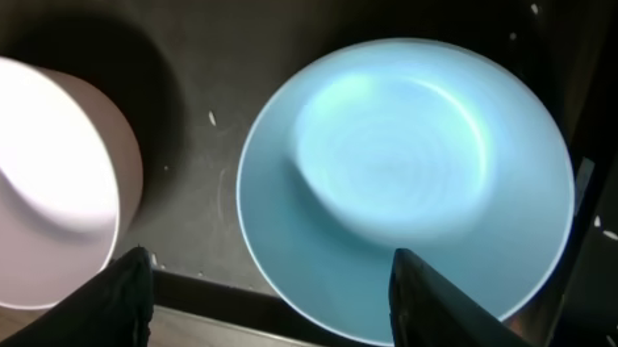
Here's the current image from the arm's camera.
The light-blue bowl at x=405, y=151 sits 12.2 centimeters from the gripper's fingertips.
